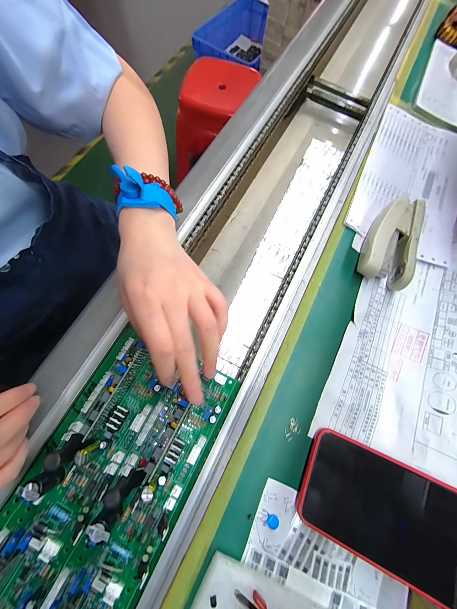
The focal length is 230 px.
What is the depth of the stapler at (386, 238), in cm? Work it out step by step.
Endpoints: (405, 196), (389, 289)
Actual size ≈ 11.3 cm
Apparent size = √((405 - 389)² + (289 - 196)²) = 94 px
Depth = focal length × actual size / apparent size = 230 × 11.3 / 94 = 27.6 cm
